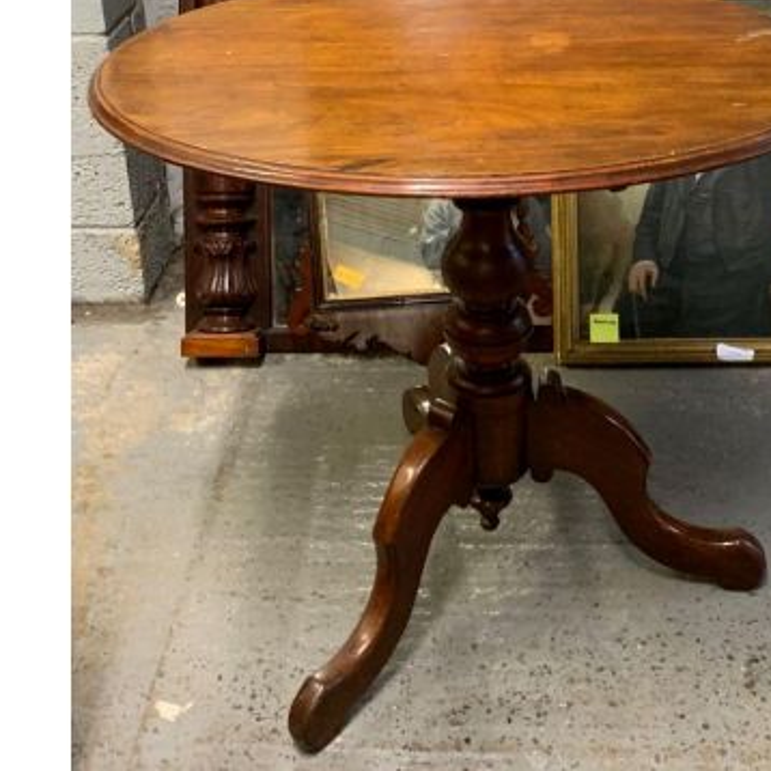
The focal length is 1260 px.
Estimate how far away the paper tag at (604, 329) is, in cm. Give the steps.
Edges: (603, 312), (603, 343)
True size ≈ 6.1 cm
Size in the image = 343 - 312 = 31 px
Depth = focal length * true size / size in the image = 1260 * 6.1 / 31 = 247.9 cm
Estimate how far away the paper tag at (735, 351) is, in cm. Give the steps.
Edges: (715, 351), (754, 357)
True size ≈ 7.6 cm
Size in the image = sqrt((754 - 715)^2 + (357 - 351)^2) = 39 px
Depth = focal length * true size / size in the image = 1260 * 7.6 / 39 = 245.5 cm
